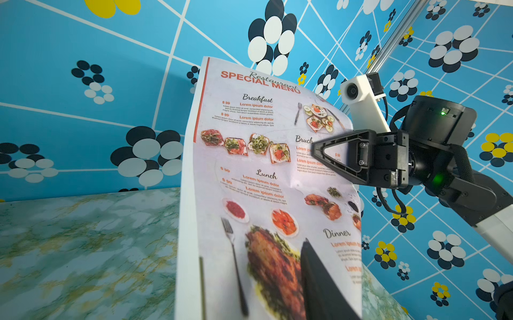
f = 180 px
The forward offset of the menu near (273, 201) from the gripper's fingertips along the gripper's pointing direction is six centimetres.
